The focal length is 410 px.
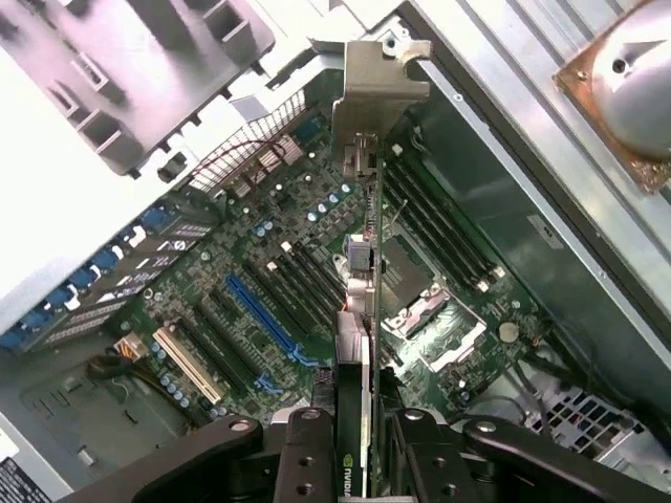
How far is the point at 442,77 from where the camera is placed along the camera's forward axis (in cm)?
24.2

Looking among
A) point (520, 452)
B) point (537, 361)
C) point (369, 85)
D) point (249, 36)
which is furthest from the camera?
point (537, 361)

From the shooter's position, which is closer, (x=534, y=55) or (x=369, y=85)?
(x=369, y=85)

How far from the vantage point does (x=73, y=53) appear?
0.39m

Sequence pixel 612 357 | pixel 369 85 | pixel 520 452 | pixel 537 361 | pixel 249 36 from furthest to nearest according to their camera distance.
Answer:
1. pixel 537 361
2. pixel 249 36
3. pixel 612 357
4. pixel 369 85
5. pixel 520 452

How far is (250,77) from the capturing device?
0.41 metres

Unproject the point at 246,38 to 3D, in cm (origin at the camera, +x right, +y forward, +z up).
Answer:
(-8.1, 37.7, 20.1)

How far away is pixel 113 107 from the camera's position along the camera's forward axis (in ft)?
1.30

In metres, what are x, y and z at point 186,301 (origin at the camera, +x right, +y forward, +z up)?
(-0.140, 0.390, -0.043)

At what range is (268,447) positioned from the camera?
9.8 centimetres

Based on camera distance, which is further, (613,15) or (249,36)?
(613,15)

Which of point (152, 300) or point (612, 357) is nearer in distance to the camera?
point (612, 357)

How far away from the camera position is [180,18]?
0.38 metres

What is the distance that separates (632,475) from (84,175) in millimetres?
549

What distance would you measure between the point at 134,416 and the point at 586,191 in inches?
18.73

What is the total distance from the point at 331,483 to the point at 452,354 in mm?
283

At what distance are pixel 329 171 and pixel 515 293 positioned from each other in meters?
0.21

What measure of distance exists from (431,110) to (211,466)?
263mm

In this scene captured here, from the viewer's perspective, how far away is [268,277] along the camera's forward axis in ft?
1.28

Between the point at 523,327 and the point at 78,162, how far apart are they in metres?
0.46

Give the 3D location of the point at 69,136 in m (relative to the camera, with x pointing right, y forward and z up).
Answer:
(-0.259, 0.399, 0.117)

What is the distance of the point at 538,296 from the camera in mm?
383

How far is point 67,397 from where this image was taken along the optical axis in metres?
0.29
